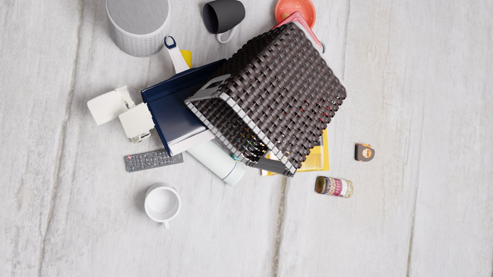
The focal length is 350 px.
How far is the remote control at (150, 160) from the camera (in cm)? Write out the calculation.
Edge pixels: (125, 164), (182, 154)
Real span parallel to the image plane ≈ 15.8 cm
Span in pixels = √((182 − 125)² + (164 − 154)²) = 58 px
Depth = focal length × real span / span in pixels = 350 × 15.8 / 58 = 95.3 cm
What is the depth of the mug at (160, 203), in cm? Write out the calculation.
Edge pixels: (146, 192), (178, 214)
Real span parallel to the image plane ≈ 10.3 cm
Span in pixels = √((178 − 146)² + (214 − 192)²) = 39 px
Depth = focal length × real span / span in pixels = 350 × 10.3 / 39 = 92.4 cm
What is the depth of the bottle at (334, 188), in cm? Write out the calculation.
Edge pixels: (315, 184), (353, 190)
Real span parallel to the image plane ≈ 12.1 cm
Span in pixels = √((353 − 315)² + (190 − 184)²) = 38 px
Depth = focal length × real span / span in pixels = 350 × 12.1 / 38 = 111.4 cm
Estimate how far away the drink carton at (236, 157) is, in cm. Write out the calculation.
Edge pixels: (246, 127), (235, 160)
Real span parallel to the image plane ≈ 10.2 cm
Span in pixels = √((246 − 235)² + (160 − 127)²) = 35 px
Depth = focal length × real span / span in pixels = 350 × 10.2 / 35 = 102.0 cm
